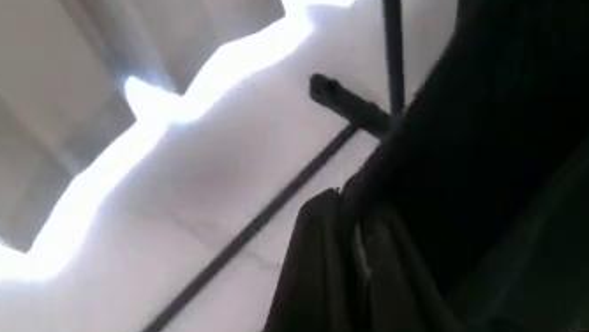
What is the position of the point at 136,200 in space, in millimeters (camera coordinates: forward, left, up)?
(929, 256, -57)

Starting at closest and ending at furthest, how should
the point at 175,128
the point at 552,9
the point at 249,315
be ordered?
1. the point at 552,9
2. the point at 249,315
3. the point at 175,128

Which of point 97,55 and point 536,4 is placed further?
point 97,55

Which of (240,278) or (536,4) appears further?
(240,278)

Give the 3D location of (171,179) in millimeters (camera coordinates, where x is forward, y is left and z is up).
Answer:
(946, 201, -23)

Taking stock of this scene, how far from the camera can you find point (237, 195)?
3.008ft

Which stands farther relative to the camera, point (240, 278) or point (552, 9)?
point (240, 278)

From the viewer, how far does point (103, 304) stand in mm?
836

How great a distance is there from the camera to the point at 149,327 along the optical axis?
80.9 cm

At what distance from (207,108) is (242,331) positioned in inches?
16.07

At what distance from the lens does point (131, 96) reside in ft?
3.377

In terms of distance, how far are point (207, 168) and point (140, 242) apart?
0.534ft

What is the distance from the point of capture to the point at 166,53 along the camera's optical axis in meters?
1.029

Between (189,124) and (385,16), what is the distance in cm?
41.8

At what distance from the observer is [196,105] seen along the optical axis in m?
1.023

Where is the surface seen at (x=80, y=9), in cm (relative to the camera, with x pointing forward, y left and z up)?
(91.1, 33.1, 24.0)

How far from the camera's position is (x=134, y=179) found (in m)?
0.953

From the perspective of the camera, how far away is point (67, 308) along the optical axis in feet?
2.756

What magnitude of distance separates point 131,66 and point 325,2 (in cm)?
39.5

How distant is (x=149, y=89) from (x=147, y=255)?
321mm

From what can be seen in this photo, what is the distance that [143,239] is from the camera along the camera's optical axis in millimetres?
889

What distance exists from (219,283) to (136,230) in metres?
0.169

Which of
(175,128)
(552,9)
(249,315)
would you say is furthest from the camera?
(175,128)
